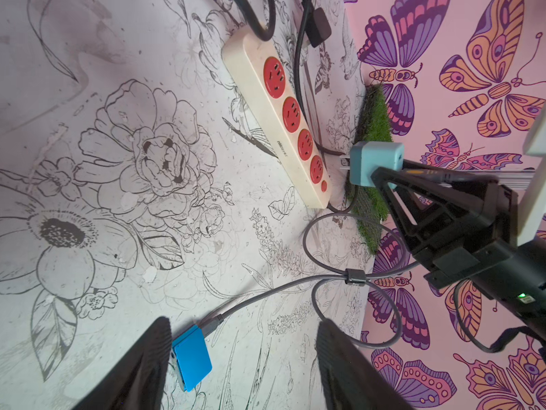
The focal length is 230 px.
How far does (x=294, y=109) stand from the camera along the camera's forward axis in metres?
0.270

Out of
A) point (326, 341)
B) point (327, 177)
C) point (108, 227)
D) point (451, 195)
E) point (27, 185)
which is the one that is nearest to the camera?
point (326, 341)

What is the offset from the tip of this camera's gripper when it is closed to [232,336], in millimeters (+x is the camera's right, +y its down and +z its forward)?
(-35, 89, 162)

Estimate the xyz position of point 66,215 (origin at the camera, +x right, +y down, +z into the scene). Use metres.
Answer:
(-0.126, 0.006, 0.126)

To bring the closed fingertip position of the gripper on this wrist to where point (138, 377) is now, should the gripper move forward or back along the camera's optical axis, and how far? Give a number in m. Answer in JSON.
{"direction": "back", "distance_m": 0.032}

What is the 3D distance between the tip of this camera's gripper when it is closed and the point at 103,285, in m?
0.116

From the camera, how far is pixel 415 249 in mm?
236

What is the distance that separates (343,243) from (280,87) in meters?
0.378

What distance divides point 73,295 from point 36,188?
6.5 centimetres

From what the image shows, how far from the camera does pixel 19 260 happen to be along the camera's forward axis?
11.0 centimetres

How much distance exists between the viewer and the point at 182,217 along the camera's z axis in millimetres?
192

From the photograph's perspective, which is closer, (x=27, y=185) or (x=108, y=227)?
(x=27, y=185)

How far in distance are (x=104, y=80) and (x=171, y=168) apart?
7.0 cm

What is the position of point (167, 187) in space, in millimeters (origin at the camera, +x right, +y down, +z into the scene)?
(-88, -13, 179)

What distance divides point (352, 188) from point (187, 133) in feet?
1.324

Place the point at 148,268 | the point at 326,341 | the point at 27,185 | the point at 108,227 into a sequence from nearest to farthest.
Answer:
the point at 326,341 < the point at 27,185 < the point at 108,227 < the point at 148,268

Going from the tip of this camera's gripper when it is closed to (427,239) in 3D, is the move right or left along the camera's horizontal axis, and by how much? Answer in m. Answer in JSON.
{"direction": "right", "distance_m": 0.149}

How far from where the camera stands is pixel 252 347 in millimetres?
288

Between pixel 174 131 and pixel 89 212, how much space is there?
85mm

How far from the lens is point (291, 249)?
35.0 cm

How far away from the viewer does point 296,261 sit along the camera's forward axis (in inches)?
14.38

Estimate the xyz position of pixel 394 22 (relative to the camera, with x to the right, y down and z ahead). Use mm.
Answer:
(240, -343, 486)

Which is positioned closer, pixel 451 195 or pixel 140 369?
pixel 140 369

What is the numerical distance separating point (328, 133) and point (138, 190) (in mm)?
349

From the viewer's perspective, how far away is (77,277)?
0.133 m

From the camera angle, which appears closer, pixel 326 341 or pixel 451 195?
pixel 326 341

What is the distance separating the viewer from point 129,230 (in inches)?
6.20
